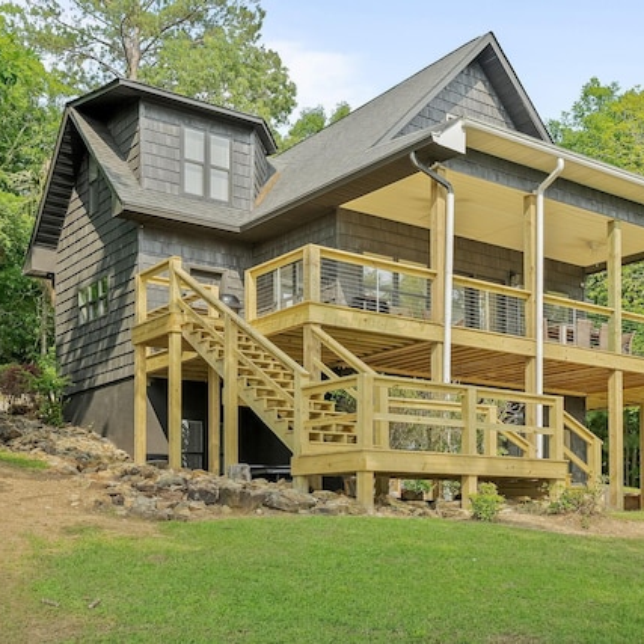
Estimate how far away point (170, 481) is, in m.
12.969
